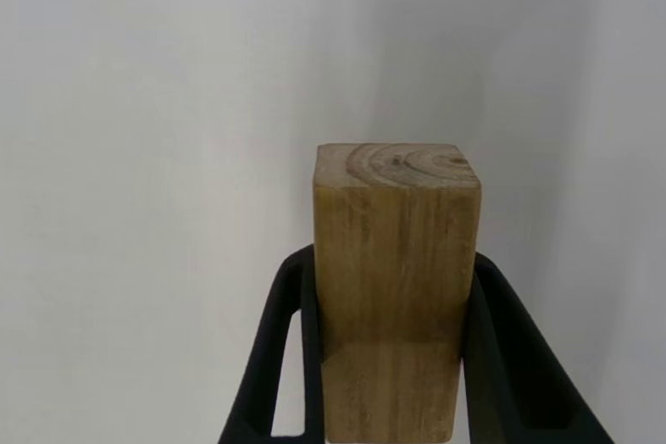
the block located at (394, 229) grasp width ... 3.0 centimeters
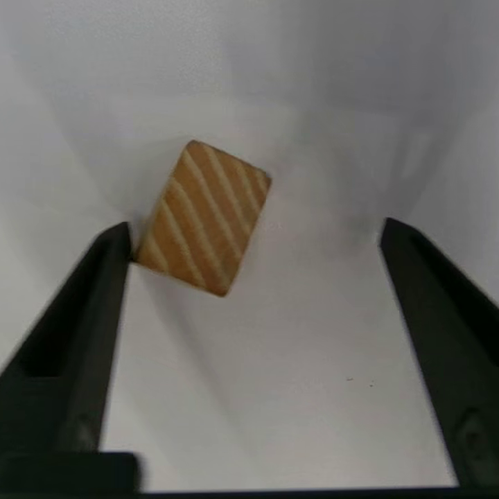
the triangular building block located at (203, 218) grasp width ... 2.6 centimeters
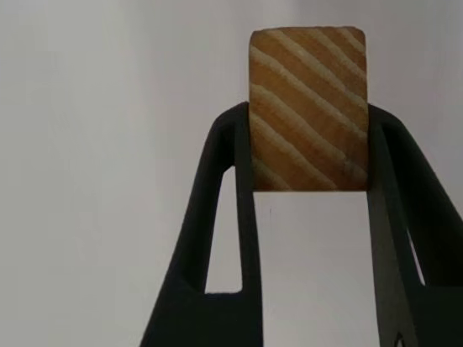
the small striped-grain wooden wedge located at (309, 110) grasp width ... 2.5 centimeters
